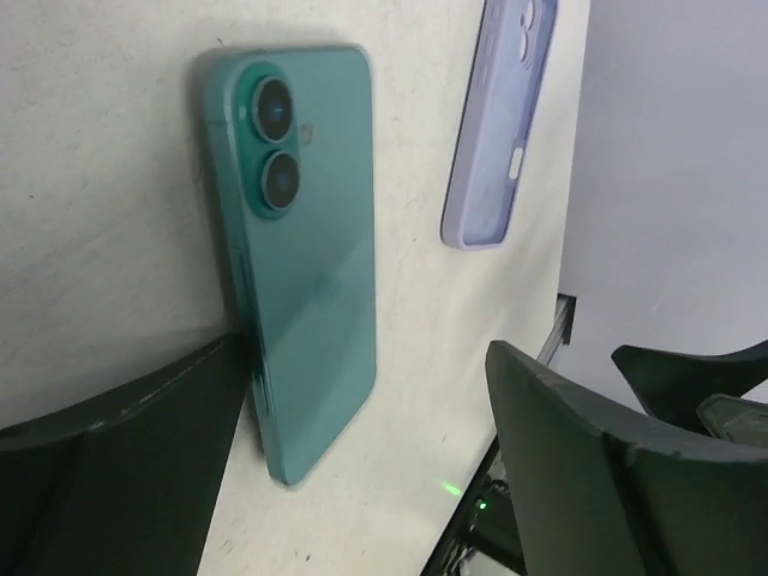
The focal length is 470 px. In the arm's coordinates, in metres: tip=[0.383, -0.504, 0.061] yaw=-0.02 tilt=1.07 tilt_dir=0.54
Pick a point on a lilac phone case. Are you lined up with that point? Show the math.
Lilac phone case: at (516, 29)
Going straight down, the gripper lands at: (315, 330)
Offset right in the image ≈ 0.175 m
Offset up in the image ≈ 0.108 m
Image right, in the arm's axes = (cos(yaw), sin(yaw)) = (cos(-0.02), sin(-0.02)) = (1.000, -0.020)
Image up, in the arm's axes = (-sin(yaw), cos(yaw)) = (0.020, 1.000)
Move = offset right × image right + offset up × image up = 0.175 × (1.000, -0.020) + 0.108 × (0.020, 1.000) = (0.177, 0.104) m
Goal = tip + move = (0.383, -0.504) + (0.177, 0.104) = (0.560, -0.400) m
Length of the move = √(0.177² + 0.104²) = 0.205 m
Lined up (within 0.02 m)? 0.205 ≥ 0.02, so no
